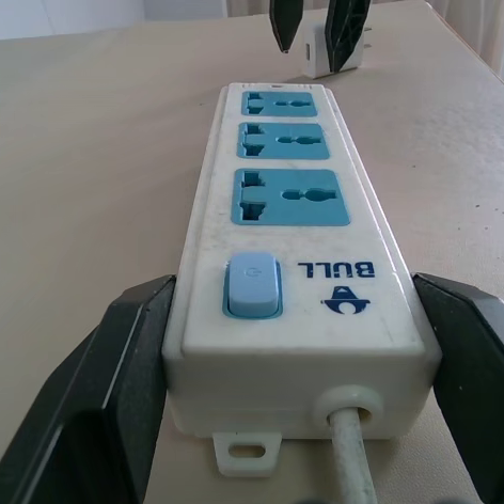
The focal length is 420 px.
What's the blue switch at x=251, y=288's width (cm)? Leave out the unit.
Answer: 1.2
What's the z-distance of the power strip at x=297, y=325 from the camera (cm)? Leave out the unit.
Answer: 8.7
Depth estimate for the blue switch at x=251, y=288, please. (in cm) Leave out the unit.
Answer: 9.1
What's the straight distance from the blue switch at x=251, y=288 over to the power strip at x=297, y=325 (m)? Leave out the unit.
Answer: 0.012
